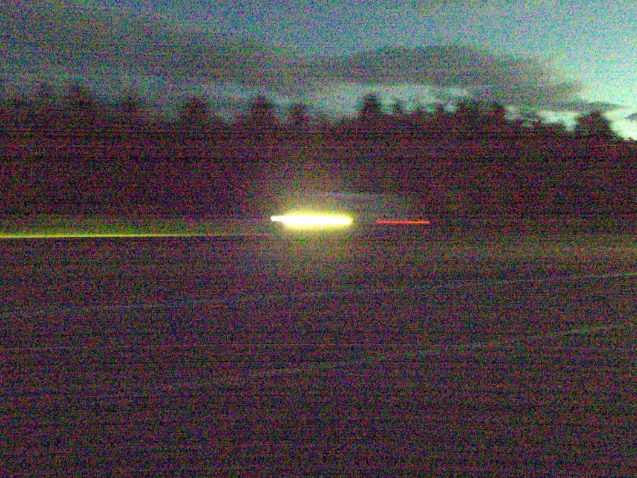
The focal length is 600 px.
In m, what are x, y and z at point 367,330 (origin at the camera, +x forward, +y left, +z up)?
(7.03, -0.57, -1.02)

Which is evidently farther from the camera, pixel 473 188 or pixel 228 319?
pixel 473 188

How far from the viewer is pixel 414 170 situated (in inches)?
1972

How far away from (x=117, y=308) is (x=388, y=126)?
185 ft

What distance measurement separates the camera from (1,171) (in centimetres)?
4598

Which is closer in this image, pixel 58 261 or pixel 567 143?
pixel 58 261

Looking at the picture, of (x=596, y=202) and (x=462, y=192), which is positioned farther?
(x=596, y=202)

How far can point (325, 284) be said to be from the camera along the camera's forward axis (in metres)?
10.6

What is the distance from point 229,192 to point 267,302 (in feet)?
151

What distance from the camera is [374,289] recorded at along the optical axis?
33.6 ft

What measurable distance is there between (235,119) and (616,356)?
66.4 metres

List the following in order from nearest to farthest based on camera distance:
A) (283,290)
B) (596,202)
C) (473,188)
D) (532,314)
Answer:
(532,314), (283,290), (473,188), (596,202)

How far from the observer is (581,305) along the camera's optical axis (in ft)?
29.8

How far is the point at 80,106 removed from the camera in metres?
55.8

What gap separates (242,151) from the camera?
55.6m

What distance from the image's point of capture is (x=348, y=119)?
64.8 meters

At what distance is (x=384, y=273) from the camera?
11812mm

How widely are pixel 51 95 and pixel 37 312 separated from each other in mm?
54996

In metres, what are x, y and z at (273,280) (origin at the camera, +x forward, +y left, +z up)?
(10.58, 0.80, -0.69)

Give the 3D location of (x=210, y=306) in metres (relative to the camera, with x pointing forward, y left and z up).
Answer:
(8.29, 1.49, -0.89)

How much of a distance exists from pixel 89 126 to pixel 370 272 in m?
44.5

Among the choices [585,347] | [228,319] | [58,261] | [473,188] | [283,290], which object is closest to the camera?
[585,347]

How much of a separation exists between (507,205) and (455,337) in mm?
53502
